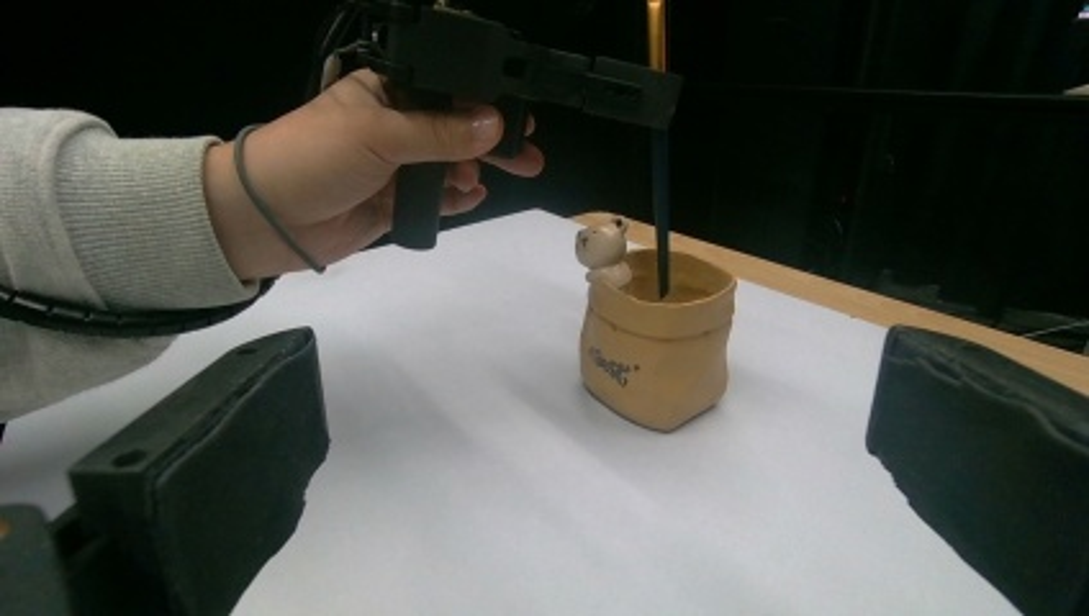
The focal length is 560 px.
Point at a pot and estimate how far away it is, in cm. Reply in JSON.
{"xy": [656, 340], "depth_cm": 27.6}
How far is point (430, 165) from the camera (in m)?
0.271
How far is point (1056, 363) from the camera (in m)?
0.373
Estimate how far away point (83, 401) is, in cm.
34.7
